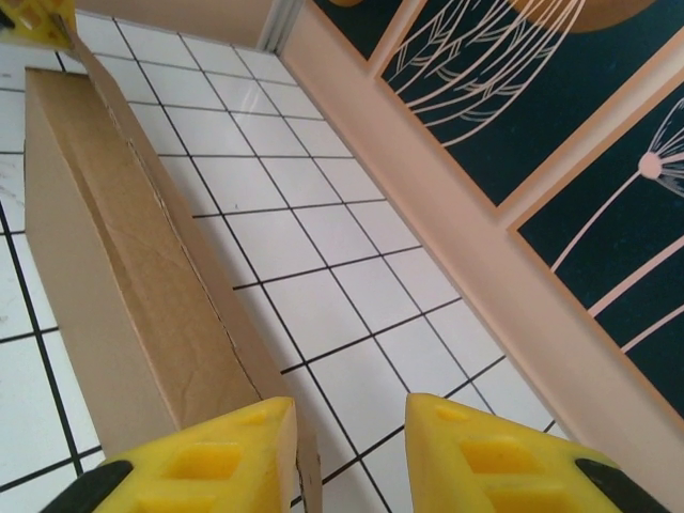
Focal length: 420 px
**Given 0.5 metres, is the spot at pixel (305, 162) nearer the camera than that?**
no

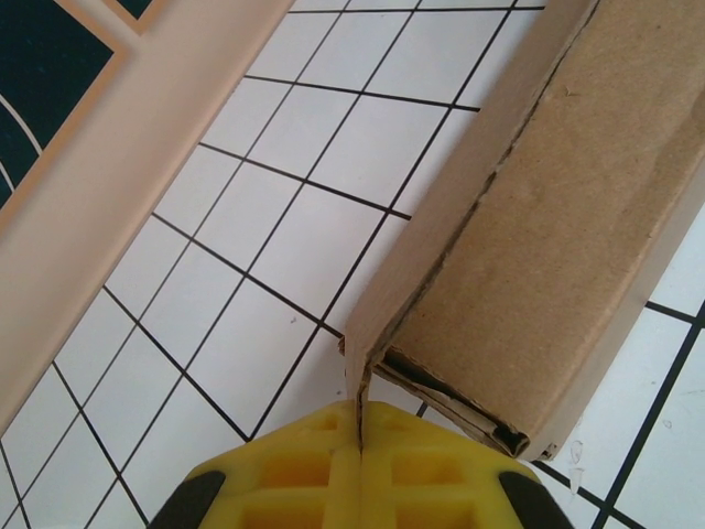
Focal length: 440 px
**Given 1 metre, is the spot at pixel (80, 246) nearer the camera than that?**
yes

